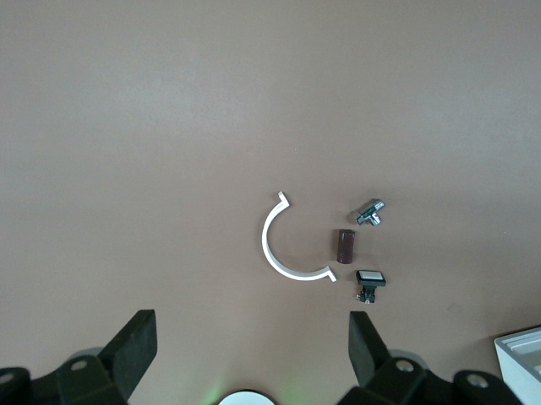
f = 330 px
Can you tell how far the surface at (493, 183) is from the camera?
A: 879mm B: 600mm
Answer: B
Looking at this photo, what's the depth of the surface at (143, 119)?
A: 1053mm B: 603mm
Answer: B
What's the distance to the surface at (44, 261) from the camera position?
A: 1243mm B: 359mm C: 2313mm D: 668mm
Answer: D
